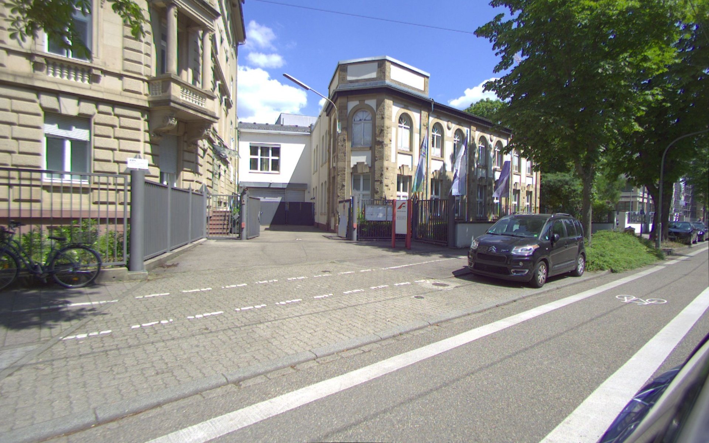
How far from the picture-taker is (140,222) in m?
7.30

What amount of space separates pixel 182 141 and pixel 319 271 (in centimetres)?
890

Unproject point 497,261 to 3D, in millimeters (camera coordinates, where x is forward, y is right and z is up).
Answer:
(8281, 3351, -971)

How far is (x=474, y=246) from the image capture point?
9226 mm

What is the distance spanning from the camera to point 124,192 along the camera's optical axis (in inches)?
283

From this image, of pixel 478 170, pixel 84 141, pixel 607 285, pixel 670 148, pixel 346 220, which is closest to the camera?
pixel 607 285

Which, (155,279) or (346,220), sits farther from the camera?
(346,220)

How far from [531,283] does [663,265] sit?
757 centimetres

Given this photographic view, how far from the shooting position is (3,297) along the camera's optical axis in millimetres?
5560

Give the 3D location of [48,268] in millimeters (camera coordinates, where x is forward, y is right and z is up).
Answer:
(6234, -5130, -841)

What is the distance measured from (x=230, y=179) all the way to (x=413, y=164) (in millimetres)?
14998

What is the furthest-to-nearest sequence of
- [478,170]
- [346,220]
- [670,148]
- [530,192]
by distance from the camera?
[530,192], [478,170], [670,148], [346,220]

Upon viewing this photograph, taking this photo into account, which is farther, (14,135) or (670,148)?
(670,148)

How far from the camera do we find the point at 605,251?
11.8 meters

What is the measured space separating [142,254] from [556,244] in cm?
910

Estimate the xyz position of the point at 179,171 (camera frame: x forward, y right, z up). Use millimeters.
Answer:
(14147, -6569, 1690)

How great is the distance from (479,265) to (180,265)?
7.17m

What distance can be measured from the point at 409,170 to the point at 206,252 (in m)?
13.6

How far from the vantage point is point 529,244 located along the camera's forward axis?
27.0 ft

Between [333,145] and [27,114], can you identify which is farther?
[333,145]

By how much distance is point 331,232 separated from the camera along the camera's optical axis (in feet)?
69.1

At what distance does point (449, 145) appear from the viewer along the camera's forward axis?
2404 cm

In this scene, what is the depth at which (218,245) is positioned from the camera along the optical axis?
13.0 meters
